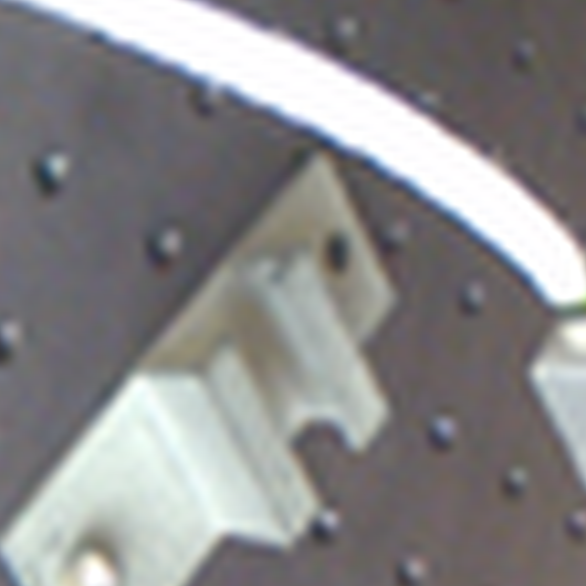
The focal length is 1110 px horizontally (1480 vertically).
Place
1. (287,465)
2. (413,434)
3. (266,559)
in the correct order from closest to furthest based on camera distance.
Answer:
(287,465), (266,559), (413,434)

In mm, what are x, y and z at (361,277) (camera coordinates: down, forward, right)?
(-2, 228, 14)

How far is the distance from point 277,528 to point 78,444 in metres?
0.04

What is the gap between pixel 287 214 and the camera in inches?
8.70

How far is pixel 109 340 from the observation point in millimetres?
201

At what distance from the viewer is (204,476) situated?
0.20 m

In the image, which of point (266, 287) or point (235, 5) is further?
point (235, 5)

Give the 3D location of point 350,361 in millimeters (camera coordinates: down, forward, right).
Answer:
(9, 194, 10)

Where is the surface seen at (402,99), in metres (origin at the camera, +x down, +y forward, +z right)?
(-0.032, 0.242, 0.024)

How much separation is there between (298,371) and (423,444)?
47mm

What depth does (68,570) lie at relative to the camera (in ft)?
0.62

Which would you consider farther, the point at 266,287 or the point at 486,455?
the point at 486,455

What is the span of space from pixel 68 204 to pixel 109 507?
41mm

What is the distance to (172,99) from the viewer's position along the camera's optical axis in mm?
210

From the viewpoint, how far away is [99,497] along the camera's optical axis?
0.19 meters

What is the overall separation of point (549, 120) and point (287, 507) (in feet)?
0.39

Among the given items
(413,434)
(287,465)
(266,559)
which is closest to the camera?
(287,465)

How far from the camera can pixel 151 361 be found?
201 millimetres

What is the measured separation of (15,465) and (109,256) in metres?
0.03

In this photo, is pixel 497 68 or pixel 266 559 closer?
pixel 266 559

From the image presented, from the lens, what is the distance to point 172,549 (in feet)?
0.66

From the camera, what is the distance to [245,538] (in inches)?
8.45

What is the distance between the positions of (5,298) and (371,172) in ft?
0.27
